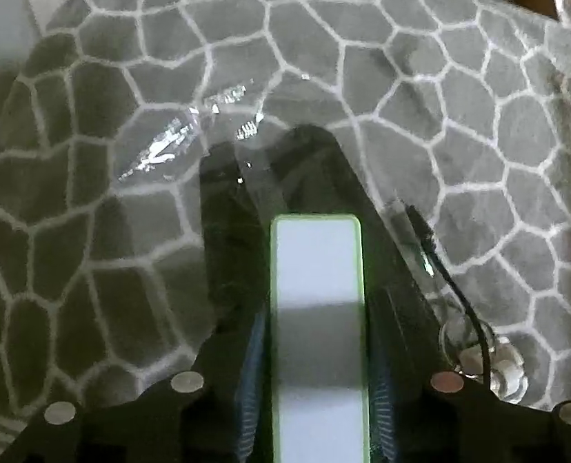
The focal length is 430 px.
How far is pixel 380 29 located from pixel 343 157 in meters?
0.071

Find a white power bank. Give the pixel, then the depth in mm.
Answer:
[319, 370], 103 mm

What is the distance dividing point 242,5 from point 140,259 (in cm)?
11.8

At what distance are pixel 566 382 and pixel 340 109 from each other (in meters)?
0.143

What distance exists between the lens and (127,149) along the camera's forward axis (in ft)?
0.479

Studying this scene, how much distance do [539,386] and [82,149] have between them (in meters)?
0.193

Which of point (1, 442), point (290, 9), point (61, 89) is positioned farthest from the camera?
point (290, 9)

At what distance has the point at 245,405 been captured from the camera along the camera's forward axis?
0.268 feet

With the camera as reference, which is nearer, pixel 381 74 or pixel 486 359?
pixel 486 359

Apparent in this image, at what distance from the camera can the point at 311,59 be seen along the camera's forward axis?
0.541 ft

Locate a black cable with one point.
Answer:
[446,273]

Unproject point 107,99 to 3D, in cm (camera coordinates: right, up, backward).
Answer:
(-7.0, 5.0, -15.1)

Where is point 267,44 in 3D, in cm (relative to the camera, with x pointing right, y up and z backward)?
(-0.8, 7.7, -16.5)

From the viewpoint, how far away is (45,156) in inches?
5.57

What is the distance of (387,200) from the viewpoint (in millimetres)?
150

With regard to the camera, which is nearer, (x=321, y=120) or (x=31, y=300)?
(x=31, y=300)

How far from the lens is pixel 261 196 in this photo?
145mm

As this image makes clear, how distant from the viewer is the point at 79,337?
0.412ft

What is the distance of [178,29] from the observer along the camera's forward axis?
16.3 cm
